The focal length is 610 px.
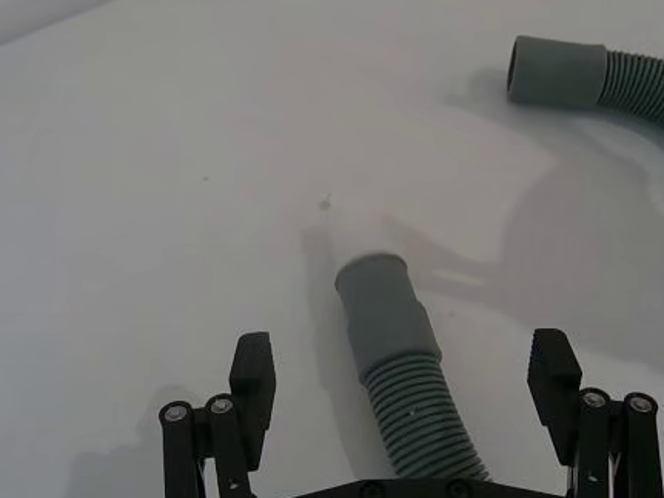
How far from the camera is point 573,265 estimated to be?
231 millimetres

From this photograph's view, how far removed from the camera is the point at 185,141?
26.9cm

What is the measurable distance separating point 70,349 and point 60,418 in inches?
0.97

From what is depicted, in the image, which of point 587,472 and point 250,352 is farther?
point 250,352

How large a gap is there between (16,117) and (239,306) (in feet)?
0.465

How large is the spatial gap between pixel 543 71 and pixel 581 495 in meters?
0.202

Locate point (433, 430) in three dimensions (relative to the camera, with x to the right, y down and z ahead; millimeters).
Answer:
(29, 52, 169)

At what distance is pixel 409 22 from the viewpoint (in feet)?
1.058

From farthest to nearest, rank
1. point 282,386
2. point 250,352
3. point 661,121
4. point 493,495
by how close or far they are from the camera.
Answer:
point 661,121 > point 282,386 > point 250,352 > point 493,495

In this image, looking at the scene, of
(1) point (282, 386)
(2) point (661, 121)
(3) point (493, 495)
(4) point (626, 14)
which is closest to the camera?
(3) point (493, 495)

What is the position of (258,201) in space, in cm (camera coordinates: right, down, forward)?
(-2.9, -1.9, 24.9)

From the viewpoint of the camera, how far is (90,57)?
0.302m

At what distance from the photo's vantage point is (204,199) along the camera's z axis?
249 mm

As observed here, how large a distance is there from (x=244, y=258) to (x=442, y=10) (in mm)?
189

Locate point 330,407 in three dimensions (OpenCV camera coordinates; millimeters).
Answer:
(0, 52, 198)

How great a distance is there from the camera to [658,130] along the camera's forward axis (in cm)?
27.6

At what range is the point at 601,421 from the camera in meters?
0.132

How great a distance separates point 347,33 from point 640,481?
0.261 m

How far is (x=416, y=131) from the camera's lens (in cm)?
27.4

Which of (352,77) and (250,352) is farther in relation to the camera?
(352,77)

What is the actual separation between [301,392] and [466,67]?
18.8 cm

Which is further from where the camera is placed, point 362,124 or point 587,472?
point 362,124

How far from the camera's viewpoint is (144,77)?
29.3 centimetres
